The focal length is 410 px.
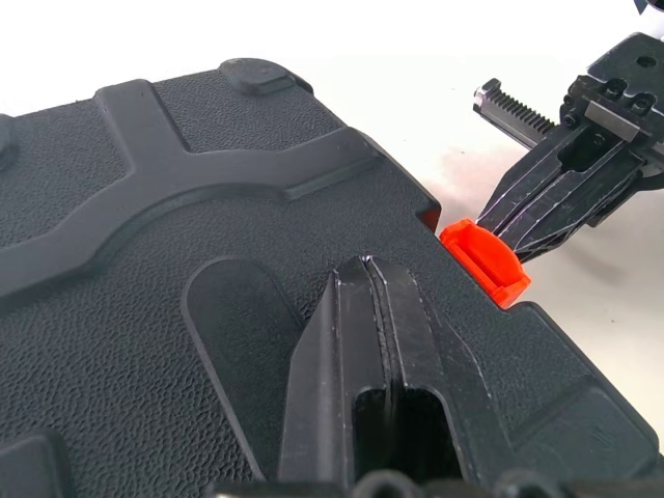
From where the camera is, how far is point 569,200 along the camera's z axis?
13.8 cm

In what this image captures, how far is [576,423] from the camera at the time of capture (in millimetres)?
95

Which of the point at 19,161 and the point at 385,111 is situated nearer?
the point at 19,161

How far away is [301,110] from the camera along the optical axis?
154mm

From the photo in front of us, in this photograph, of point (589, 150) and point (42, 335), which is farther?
point (589, 150)

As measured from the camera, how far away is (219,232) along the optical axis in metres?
0.114

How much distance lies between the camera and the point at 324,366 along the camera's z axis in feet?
0.201

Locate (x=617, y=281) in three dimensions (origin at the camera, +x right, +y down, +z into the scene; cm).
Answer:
(13.3, 1.4, 18.9)

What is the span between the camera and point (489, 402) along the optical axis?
0.060 m

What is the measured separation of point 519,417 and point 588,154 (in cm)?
10.2

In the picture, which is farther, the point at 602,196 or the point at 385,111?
the point at 385,111

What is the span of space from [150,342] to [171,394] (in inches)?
0.54

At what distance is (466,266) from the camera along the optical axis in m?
0.119

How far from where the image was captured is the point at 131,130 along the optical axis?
137mm

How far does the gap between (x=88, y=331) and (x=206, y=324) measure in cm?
2.7

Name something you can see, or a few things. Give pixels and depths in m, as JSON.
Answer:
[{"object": "latch", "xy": [483, 260], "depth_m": 0.120}, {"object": "textured lid", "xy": [155, 311], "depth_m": 0.098}]

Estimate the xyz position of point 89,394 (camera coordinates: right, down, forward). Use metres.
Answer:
(-0.051, 0.031, 0.086)
